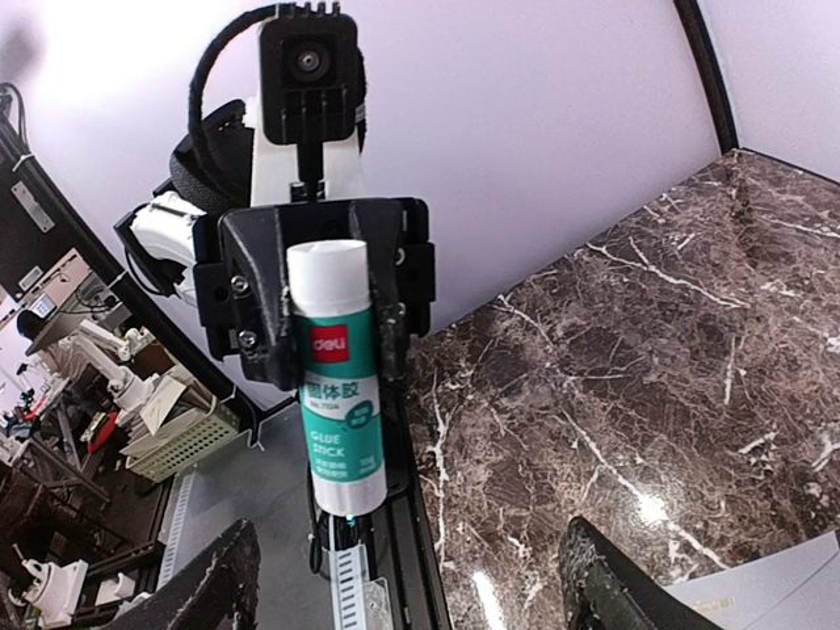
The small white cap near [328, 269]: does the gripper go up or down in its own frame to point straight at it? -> Up.
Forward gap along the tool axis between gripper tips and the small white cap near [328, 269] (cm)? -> 4.2 cm.
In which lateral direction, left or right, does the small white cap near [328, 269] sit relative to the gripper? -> Left.
